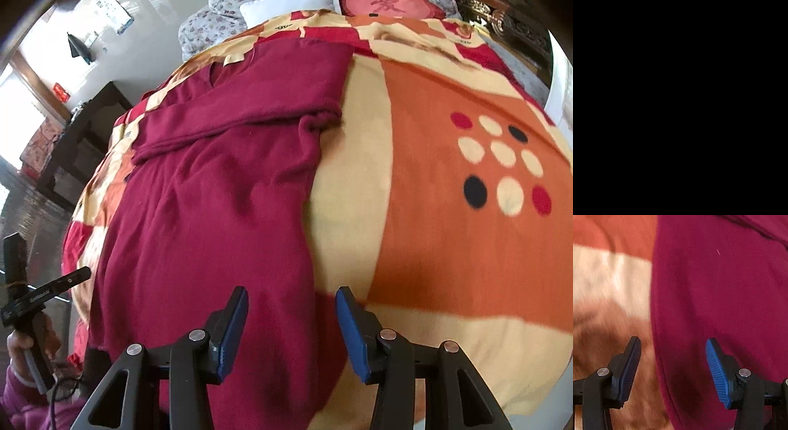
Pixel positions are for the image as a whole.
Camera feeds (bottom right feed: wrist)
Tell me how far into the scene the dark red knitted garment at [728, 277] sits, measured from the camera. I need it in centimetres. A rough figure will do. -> 19
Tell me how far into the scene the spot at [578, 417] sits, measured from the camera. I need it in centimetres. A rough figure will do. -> 10
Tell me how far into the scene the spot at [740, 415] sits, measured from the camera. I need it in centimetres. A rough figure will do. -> 6
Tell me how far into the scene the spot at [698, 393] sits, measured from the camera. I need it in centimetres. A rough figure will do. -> 14
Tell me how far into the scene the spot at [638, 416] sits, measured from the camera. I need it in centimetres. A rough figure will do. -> 12
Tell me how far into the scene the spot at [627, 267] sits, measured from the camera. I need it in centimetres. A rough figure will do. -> 16
